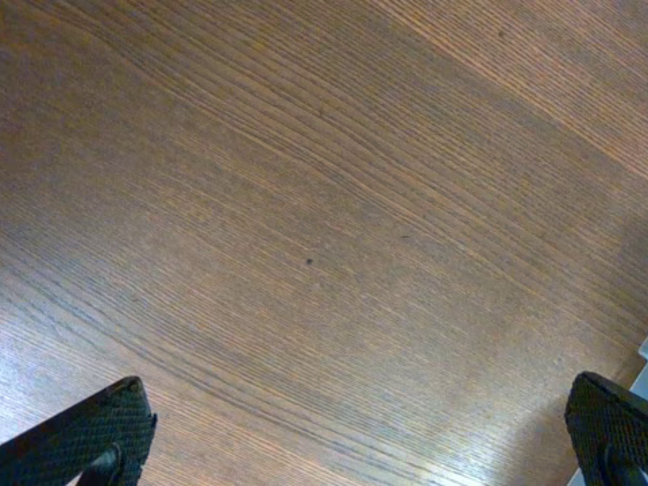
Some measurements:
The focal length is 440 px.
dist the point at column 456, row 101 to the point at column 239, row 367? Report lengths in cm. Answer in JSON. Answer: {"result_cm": 22.3}
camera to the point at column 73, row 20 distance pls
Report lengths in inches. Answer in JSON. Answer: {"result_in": 10.7}
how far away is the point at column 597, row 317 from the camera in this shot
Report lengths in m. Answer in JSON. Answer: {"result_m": 0.283}
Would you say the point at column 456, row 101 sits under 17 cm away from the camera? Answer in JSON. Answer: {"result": false}
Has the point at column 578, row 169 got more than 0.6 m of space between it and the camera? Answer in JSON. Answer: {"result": false}
